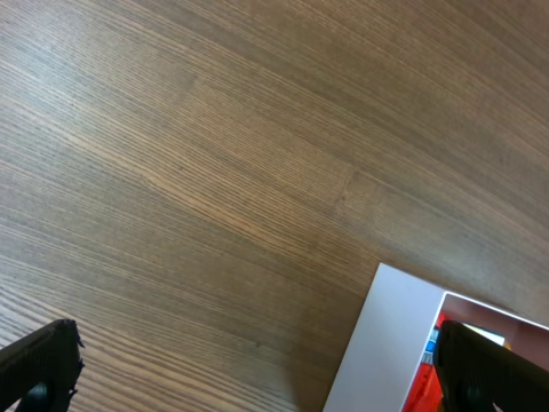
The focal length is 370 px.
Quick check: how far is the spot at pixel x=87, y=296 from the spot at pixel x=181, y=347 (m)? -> 0.089 metres.
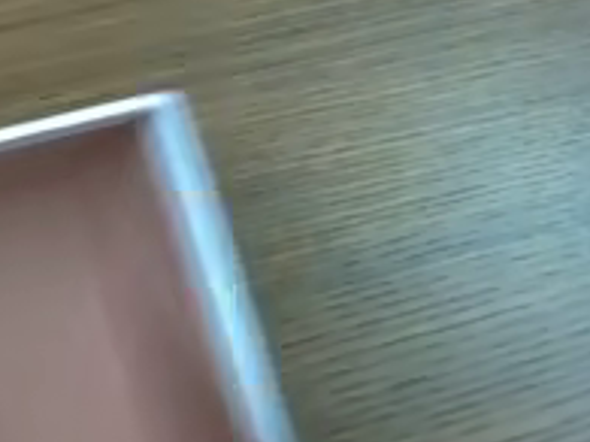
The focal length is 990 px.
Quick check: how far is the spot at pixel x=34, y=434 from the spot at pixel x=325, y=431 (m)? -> 0.067 metres.
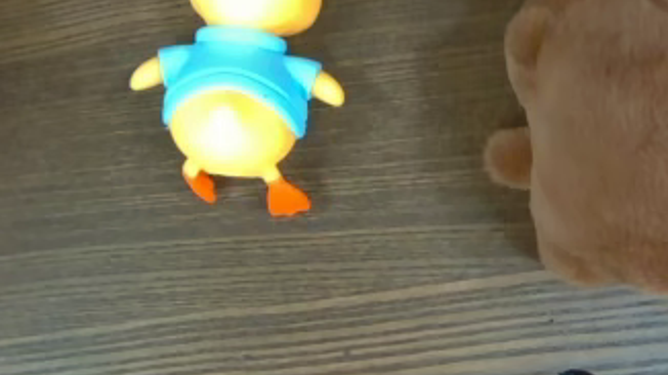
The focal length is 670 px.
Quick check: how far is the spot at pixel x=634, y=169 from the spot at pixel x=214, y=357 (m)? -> 0.167 metres.
